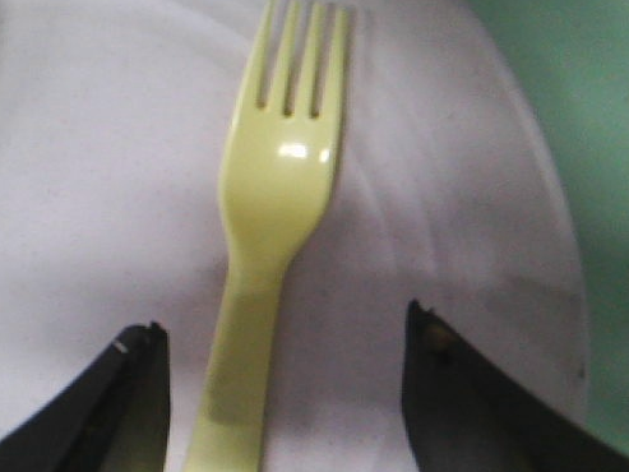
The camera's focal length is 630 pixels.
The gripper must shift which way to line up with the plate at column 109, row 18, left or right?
The answer is left.
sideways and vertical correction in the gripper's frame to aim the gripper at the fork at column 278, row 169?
You'd move 0.1 in to the left and 1.1 in up.
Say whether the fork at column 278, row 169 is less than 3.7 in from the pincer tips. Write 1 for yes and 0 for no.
1
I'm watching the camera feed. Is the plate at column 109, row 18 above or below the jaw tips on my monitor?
In the image, the plate at column 109, row 18 is above the jaw tips.
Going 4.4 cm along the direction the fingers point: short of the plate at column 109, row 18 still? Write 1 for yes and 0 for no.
1
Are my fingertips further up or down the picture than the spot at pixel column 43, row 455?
In the picture, the fingertips appear further up.
